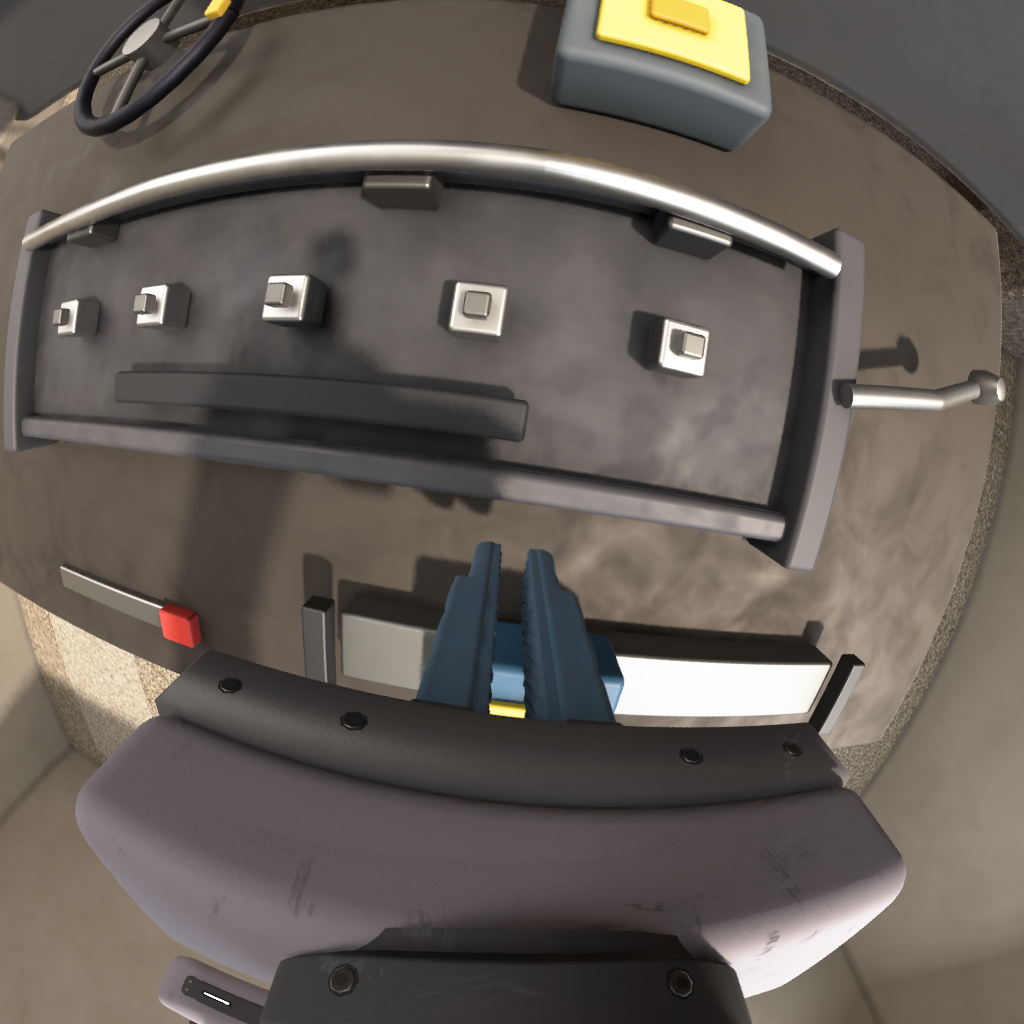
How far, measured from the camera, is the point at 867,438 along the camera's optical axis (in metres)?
0.257

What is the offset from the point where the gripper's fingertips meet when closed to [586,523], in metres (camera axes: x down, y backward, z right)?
(-0.020, -0.066, 0.046)

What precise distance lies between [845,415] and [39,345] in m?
0.594

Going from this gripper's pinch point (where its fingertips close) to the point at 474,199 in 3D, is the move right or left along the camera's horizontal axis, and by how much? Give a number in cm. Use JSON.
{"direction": "left", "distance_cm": 2.0}

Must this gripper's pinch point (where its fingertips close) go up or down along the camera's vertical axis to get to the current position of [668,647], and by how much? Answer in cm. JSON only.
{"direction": "down", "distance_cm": 6.3}

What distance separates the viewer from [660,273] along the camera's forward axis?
0.207 m

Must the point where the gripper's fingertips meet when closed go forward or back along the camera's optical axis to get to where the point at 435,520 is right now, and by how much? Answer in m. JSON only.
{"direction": "forward", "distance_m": 0.066}

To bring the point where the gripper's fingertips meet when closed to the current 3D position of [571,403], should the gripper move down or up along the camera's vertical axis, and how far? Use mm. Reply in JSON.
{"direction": "up", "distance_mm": 83}

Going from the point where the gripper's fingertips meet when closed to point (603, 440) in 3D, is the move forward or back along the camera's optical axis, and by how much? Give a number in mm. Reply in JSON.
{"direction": "forward", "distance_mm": 24}

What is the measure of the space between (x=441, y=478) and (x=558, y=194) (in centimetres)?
16.4

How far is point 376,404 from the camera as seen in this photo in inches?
7.87

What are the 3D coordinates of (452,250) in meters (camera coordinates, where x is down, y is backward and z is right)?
(-0.137, -0.204, -0.031)

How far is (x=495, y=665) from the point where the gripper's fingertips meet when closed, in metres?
0.048

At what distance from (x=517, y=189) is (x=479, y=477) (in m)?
0.158

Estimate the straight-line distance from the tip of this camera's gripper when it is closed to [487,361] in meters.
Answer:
0.106

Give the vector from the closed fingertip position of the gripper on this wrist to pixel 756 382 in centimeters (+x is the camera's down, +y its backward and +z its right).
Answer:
(-10.1, -1.4, 14.0)

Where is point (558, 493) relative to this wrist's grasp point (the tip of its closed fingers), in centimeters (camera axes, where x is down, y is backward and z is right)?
(-3.6, -1.5, 2.4)

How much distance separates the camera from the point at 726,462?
233 millimetres

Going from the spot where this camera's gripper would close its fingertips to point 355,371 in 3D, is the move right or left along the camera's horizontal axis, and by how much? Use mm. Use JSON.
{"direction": "left", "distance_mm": 83}

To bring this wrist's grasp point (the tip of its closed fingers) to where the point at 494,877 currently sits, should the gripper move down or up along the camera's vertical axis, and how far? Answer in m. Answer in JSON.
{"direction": "down", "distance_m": 0.017}
